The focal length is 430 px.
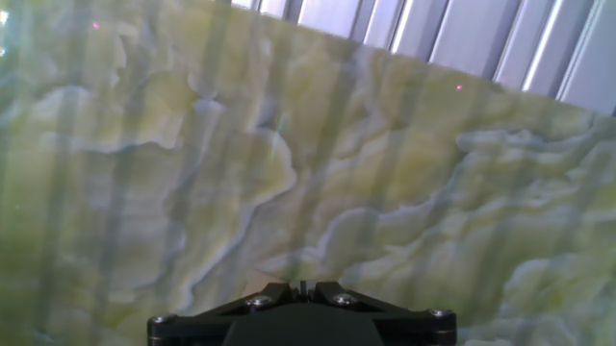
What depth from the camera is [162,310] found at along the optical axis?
30.0cm

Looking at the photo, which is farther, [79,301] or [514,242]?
[79,301]

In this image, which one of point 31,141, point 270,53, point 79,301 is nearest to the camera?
point 270,53

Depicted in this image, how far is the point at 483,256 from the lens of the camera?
0.911 feet

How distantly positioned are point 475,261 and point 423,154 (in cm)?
7.9

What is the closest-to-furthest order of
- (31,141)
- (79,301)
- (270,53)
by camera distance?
(270,53) < (31,141) < (79,301)

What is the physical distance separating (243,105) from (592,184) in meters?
0.216

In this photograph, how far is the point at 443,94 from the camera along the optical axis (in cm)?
25.6

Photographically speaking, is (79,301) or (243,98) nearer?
(243,98)

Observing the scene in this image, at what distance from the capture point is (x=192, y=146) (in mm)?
272

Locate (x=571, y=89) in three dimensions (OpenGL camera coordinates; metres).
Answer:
(0.151, 0.046, -0.253)

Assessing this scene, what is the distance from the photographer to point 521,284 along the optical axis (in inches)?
11.05

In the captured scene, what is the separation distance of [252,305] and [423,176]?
0.549 ft

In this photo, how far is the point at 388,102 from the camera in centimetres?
25.9

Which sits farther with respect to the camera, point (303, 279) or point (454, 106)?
point (303, 279)

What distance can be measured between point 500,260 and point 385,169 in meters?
0.095

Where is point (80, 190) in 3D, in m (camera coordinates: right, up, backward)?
(-0.149, -0.014, -0.283)

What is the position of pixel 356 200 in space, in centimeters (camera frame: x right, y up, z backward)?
(2.9, -2.0, -27.4)

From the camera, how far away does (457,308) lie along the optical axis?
0.287 m

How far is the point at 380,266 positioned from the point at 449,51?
140mm

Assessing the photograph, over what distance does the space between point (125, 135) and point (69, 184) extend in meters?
0.051

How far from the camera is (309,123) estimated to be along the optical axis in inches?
10.40

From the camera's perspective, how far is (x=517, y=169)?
10.39 inches
